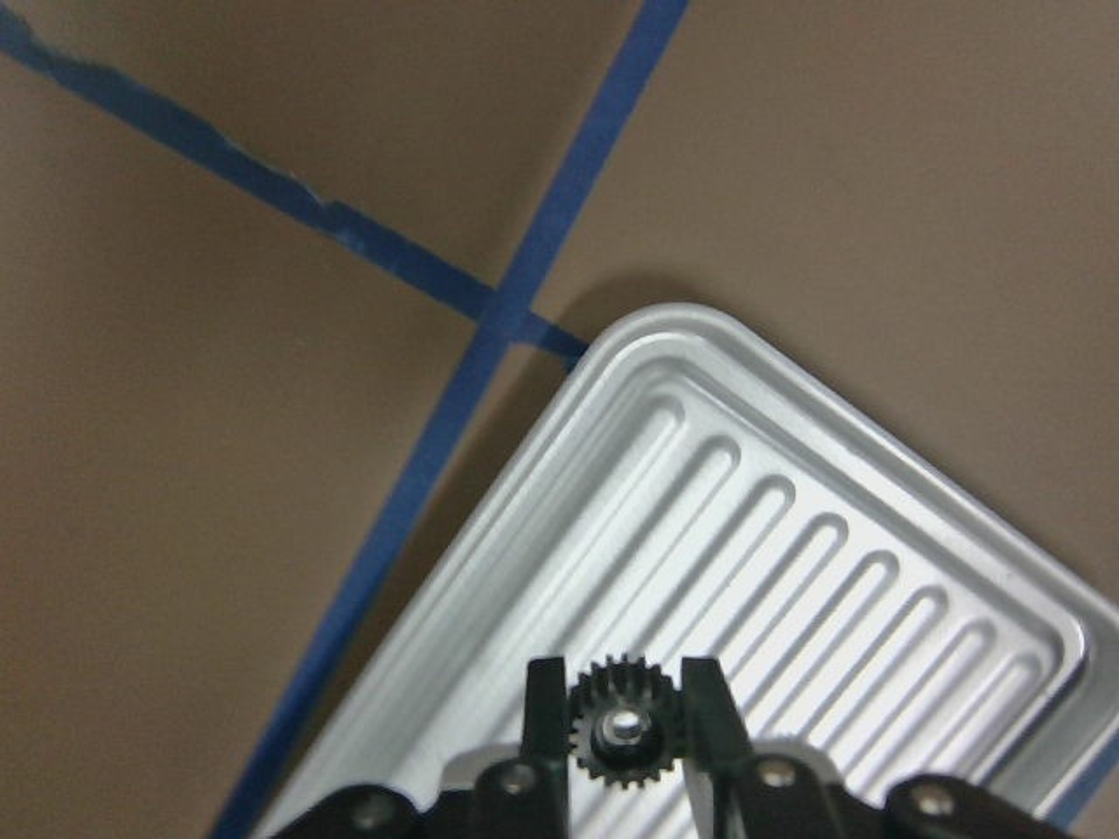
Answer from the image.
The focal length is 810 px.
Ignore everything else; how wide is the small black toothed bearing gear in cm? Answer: 1.8 cm.
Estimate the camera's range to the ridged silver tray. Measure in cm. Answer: 23.0 cm.
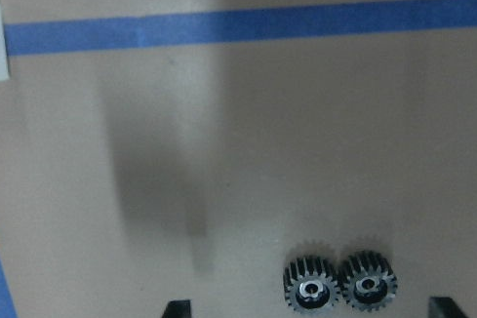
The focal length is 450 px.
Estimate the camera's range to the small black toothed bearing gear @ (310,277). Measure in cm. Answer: 17.6 cm.
